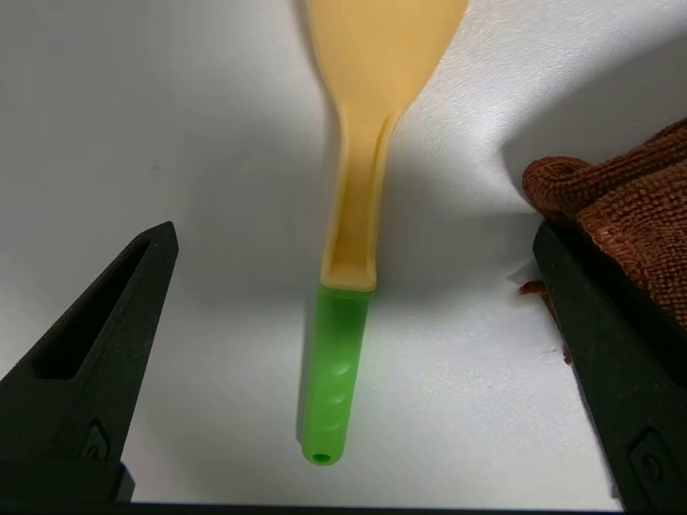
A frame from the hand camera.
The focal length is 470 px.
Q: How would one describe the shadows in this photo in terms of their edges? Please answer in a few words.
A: Mostly soft and diffuse
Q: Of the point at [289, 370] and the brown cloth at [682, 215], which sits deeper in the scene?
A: It would be the point at [289, 370].
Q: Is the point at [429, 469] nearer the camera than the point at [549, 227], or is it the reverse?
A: The point at [549, 227] is in front.
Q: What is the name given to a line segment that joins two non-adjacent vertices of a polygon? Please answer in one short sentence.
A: Such a line segment is called a diagonal.
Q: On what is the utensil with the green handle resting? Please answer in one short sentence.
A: The utensil is resting on a white surface.
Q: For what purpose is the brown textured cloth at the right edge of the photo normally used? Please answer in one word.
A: Cleaning
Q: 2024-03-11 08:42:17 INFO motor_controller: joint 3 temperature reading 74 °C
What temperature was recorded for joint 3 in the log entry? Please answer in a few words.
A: 74 °C
